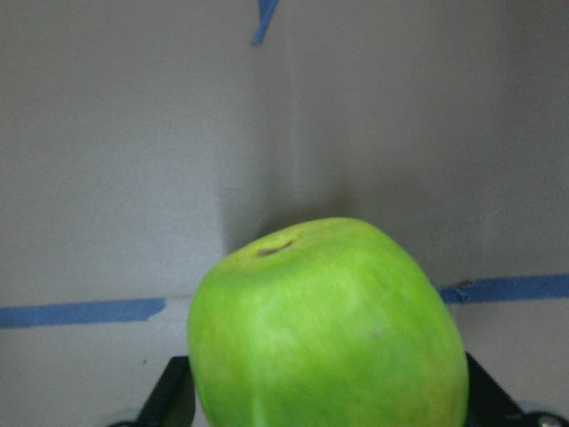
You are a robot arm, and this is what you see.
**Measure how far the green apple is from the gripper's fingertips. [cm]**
Around 4.4 cm

